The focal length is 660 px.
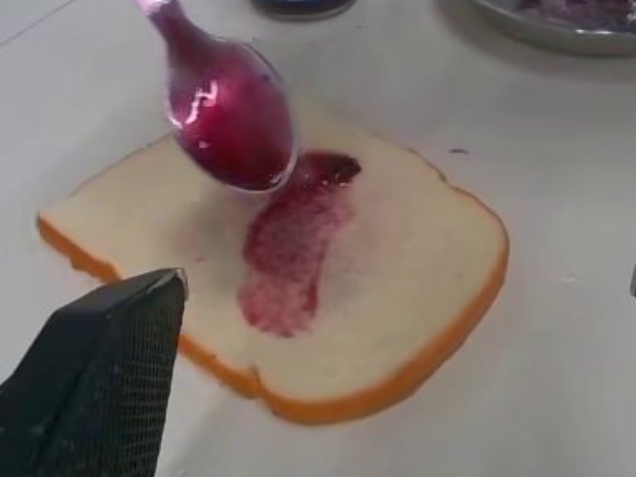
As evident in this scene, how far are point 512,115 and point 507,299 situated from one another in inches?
3.75

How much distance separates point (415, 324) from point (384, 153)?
0.072 m

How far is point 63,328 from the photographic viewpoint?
0.076 m

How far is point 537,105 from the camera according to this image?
267mm

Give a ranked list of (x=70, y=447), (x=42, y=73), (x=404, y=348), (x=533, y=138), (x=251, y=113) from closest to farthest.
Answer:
(x=70, y=447) → (x=251, y=113) → (x=404, y=348) → (x=533, y=138) → (x=42, y=73)

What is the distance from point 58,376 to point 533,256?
0.173 meters

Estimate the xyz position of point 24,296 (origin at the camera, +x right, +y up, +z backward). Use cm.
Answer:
(-9.2, -1.8, -21.2)

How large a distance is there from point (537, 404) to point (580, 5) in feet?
0.741

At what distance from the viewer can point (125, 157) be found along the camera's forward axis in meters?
0.240

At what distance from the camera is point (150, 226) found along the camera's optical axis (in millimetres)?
217

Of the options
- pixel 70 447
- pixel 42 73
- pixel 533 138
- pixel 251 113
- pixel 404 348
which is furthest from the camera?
pixel 42 73

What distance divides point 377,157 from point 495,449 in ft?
0.350

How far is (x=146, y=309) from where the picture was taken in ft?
0.290

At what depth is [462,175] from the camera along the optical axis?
0.788 feet

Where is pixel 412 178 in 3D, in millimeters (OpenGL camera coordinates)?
(32, 20, -222)

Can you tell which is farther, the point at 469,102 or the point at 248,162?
the point at 469,102

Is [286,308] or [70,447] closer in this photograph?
[70,447]

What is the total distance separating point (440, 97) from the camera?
274 mm

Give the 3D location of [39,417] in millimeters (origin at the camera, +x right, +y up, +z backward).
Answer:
(-26, -17, -64)

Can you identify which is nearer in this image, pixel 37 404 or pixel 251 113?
pixel 37 404

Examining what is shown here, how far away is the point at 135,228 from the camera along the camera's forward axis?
21.7cm

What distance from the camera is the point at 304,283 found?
0.197m

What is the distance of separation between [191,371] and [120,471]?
0.381ft
